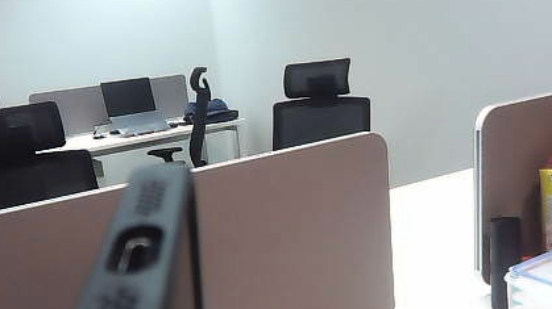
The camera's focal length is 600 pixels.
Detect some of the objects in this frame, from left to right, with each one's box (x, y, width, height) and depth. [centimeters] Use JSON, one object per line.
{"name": "silver laptop", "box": [100, 78, 70, 59], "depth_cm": 447.6}
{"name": "black computer monitor", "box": [100, 78, 55, 39], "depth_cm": 445.7}
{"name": "black office chair", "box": [148, 67, 63, 100], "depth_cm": 404.2}
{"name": "black office chair", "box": [273, 58, 97, 92], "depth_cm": 266.9}

